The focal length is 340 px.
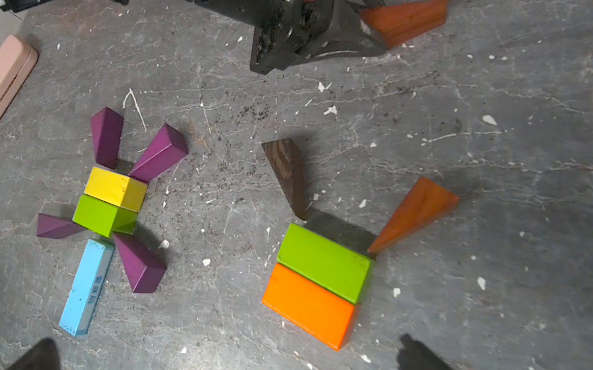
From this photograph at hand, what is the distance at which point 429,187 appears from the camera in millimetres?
240

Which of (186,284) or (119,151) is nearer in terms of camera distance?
(186,284)

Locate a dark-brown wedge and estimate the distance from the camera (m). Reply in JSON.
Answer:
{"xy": [287, 177], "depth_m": 0.270}

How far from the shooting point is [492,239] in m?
0.25

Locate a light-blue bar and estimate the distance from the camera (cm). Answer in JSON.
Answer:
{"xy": [87, 286], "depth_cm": 32.2}

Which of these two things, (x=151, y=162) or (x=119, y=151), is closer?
(x=151, y=162)

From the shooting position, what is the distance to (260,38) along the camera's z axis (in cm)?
25.0

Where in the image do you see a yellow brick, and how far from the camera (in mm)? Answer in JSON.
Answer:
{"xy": [116, 187], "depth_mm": 321}

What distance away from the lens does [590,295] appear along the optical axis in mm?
233

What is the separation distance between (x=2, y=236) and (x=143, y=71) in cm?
28.4

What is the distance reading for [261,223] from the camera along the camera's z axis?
0.982ft

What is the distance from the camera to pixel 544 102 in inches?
10.27

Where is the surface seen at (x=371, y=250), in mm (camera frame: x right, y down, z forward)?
(47, 40, 245)

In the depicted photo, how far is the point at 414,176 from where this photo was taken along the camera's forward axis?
0.27 metres

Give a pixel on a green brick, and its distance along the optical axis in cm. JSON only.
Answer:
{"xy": [104, 216], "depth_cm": 31.6}

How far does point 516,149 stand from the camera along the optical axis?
10.21 inches

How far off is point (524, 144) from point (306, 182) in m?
0.15

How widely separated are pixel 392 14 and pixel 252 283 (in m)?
0.23

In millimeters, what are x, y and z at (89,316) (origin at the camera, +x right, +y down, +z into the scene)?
(-212, 126, 326)

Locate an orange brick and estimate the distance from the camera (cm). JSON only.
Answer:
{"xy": [308, 304], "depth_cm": 24.5}

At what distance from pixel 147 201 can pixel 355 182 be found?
8.31 inches

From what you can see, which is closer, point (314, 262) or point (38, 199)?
point (314, 262)
